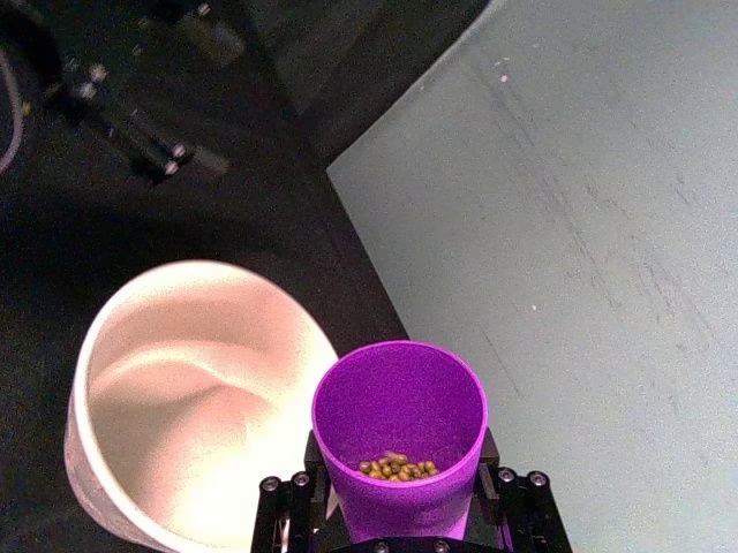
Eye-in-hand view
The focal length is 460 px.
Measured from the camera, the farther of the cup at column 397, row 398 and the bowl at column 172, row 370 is the bowl.
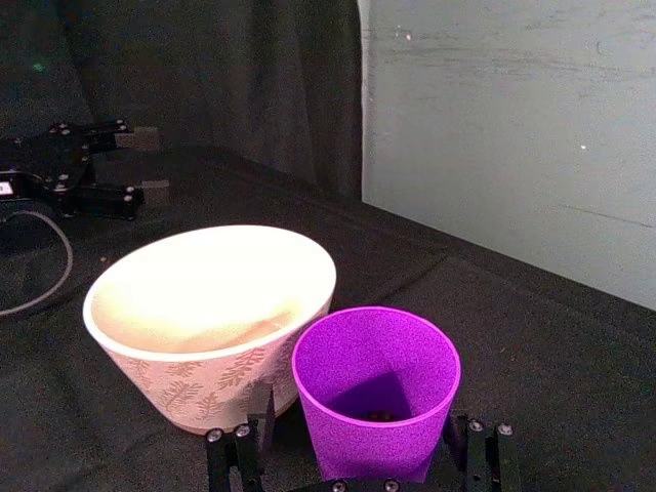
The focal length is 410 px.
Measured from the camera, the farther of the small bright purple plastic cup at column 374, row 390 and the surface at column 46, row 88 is the surface at column 46, row 88.
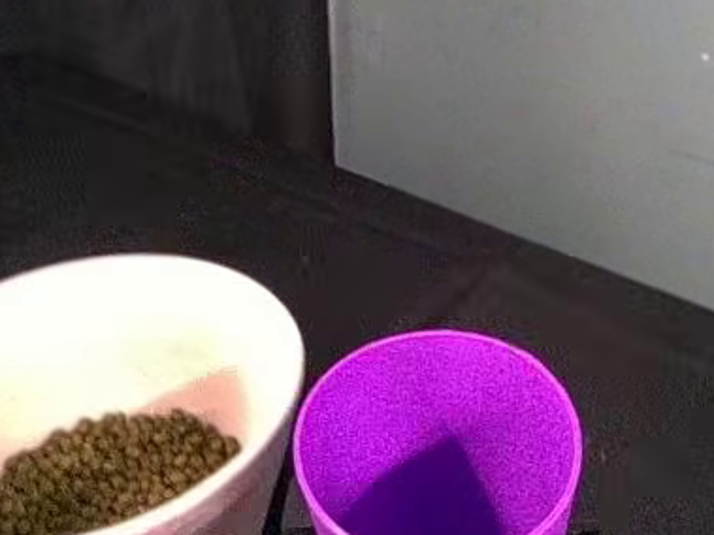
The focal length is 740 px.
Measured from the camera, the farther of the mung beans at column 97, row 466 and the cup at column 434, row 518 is the mung beans.
